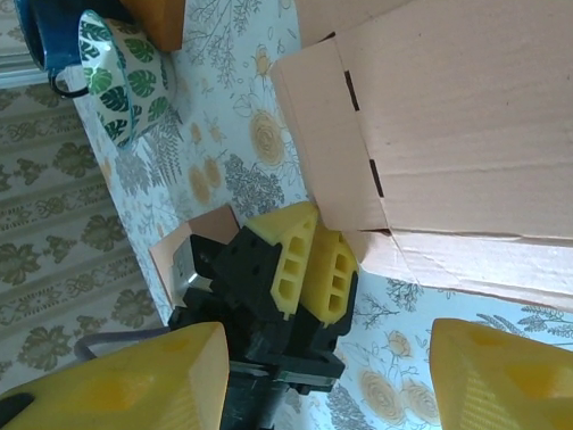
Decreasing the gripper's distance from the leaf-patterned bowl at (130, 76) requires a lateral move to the left.
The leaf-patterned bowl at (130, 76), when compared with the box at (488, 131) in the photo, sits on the left.
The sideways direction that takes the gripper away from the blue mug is right.
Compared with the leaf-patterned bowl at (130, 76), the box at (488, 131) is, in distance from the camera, closer.
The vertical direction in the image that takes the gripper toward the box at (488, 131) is up.
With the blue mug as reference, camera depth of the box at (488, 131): closer.
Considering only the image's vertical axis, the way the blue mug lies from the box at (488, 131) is up.
